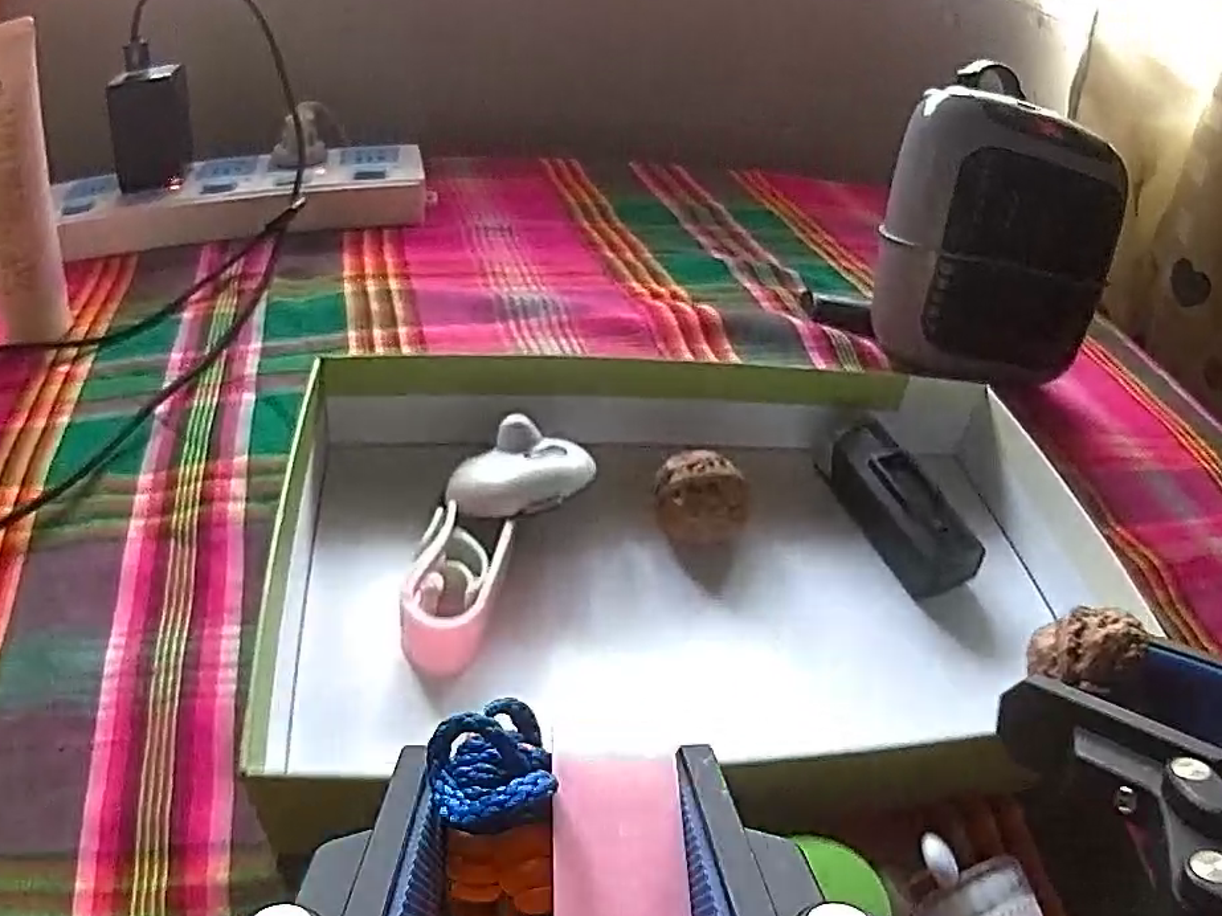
1. Determine whether the power strip @ 367,184 or the walnut @ 705,502 is closer to the camera.
Between the walnut @ 705,502 and the power strip @ 367,184, the nearer to the camera turns out to be the walnut.
2. Before the grasp: does the walnut @ 705,502 fit within a 4 cm grip aperture? Write 1 for yes and 0 for no.
1
